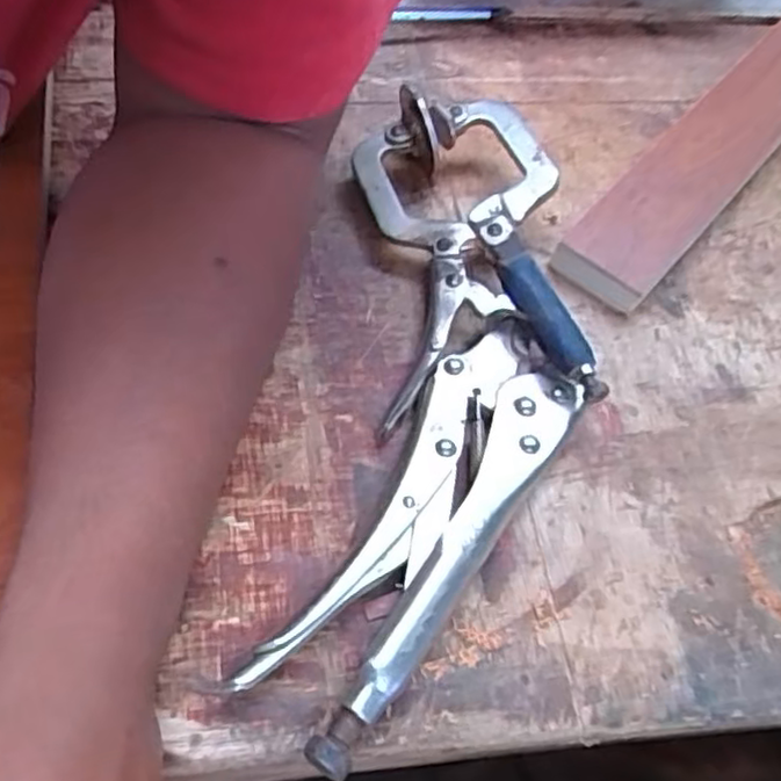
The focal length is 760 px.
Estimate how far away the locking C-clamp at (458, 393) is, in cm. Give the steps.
Endpoints: (508, 104), (341, 780)
Actual span ≈ 29.3 cm
Apparent span = √((508 − 341)² + (780 − 104)²) = 696 px
Distance from the camera = focal length × actual span ÷ apparent span = 760 × 29.3 ÷ 696 = 32.0 cm
